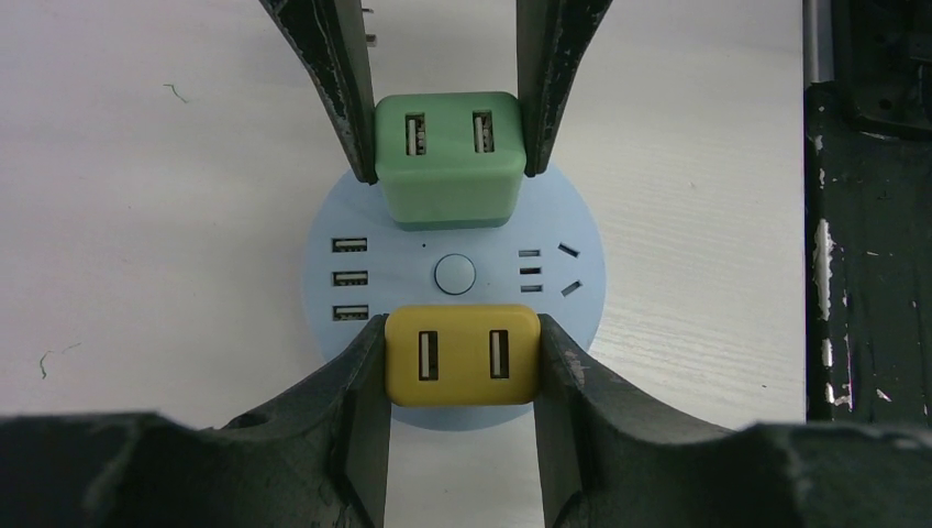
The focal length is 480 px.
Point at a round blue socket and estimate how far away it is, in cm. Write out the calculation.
Position in the image: (377, 266)
Edges: (303, 268), (602, 255)
Size in pixels = sqrt((602 - 303)^2 + (268 - 255)^2) = 299 px
True size: about 10.9 cm
Depth = focal length * true size / size in pixels = 480 * 10.9 / 299 = 17.5 cm
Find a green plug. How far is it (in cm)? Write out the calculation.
Position in the image: (451, 156)
Edges: (376, 163), (525, 158)
Size in pixels = sqrt((525 - 376)^2 + (163 - 158)^2) = 149 px
True size: about 3.9 cm
Depth = focal length * true size / size in pixels = 480 * 3.9 / 149 = 12.6 cm
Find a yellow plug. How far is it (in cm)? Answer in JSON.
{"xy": [461, 349], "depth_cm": 11.2}
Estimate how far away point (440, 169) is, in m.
0.122
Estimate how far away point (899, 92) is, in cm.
22.9
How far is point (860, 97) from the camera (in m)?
0.228
